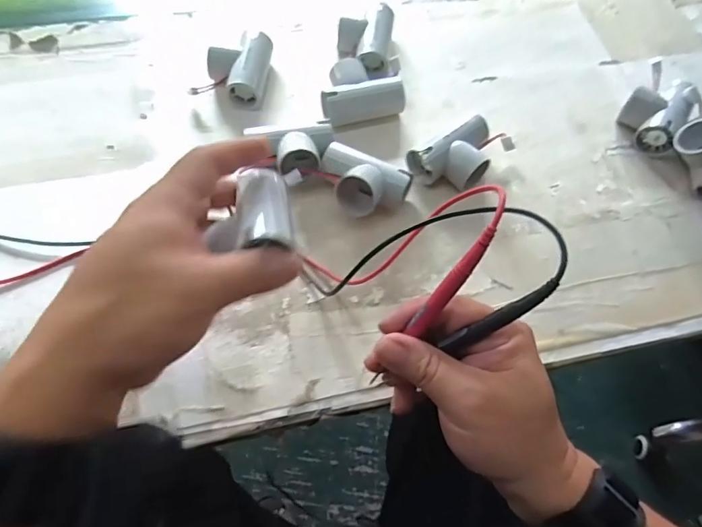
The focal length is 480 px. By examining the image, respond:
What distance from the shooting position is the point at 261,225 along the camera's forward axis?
0.873 feet

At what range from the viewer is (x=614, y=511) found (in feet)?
0.863

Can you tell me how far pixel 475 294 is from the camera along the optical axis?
1.251 ft

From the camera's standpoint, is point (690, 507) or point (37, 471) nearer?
point (37, 471)

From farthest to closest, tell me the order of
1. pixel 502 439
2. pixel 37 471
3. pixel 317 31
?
pixel 317 31, pixel 502 439, pixel 37 471

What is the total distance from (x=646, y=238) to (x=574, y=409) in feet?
2.654

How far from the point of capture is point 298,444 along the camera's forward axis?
3.376ft

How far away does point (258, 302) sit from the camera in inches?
14.50

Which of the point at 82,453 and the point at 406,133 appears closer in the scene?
the point at 82,453

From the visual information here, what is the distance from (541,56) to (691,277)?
26.9 centimetres

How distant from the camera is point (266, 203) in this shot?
28.4 cm

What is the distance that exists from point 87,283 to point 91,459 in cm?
7.4

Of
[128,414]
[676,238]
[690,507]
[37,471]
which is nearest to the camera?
[37,471]

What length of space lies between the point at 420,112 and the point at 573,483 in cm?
34.2

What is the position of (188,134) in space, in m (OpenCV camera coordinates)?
(-0.151, -0.120, 0.445)

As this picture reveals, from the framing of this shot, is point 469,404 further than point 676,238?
No

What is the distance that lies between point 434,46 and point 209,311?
410mm

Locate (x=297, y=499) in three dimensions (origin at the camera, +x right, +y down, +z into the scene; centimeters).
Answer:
(-10.9, 47.8, 97.1)

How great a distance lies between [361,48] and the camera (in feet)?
1.542

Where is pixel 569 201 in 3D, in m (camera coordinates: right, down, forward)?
(0.195, -0.055, 0.426)

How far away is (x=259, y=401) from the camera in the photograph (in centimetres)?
33.5

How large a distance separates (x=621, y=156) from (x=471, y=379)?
0.312 m

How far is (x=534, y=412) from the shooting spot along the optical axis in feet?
0.849
